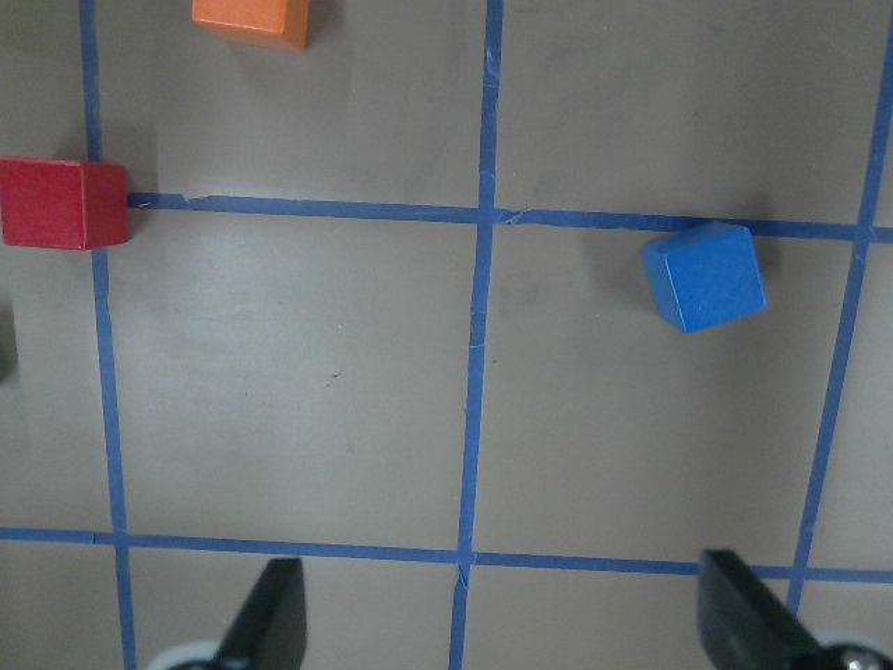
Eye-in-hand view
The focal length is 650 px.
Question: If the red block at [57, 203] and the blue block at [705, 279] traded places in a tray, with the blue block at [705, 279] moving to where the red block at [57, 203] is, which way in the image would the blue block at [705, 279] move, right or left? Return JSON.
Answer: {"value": "left"}

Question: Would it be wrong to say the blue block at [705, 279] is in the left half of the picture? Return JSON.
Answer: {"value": "yes"}

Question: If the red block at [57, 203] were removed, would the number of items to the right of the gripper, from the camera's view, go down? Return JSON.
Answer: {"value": "no"}

